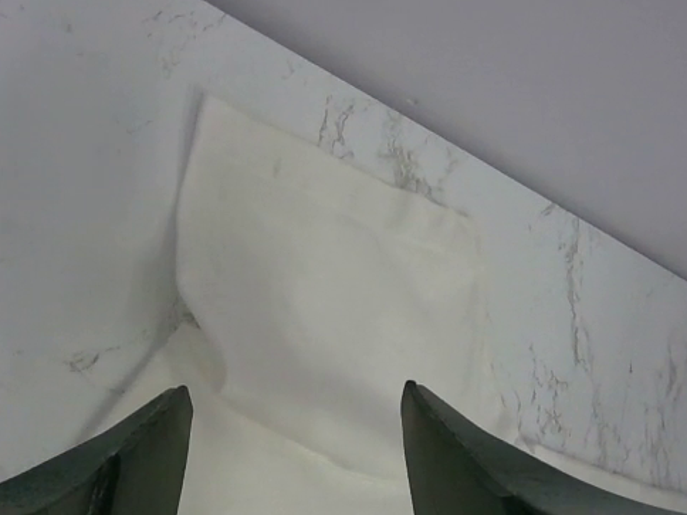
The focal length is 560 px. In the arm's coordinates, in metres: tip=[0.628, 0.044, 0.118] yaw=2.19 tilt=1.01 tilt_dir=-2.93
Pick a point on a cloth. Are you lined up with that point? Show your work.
Cloth: at (330, 285)
Spot straight below the gripper: (168, 374)
Gap right in the picture ~ 0.081 m
Gap up in the picture ~ 0.040 m
Picture right, in the arm's axes = (cos(yaw), sin(yaw)) = (cos(2.19), sin(2.19)) = (-0.580, 0.814)
Picture up, in the arm's axes = (-sin(yaw), cos(yaw)) = (-0.814, -0.580)
Move = gap right * picture right + gap up * picture up = 0.081 * (-0.580, 0.814) + 0.040 * (-0.814, -0.580) = (-0.080, 0.043) m
Target = tip + move = (0.628, 0.044) + (-0.080, 0.043) = (0.548, 0.087) m
Distance to move = sqrt((-0.080)**2 + 0.043**2) = 0.091 m
Lined up (within 0.02 m)? 0.091 >= 0.02, so no
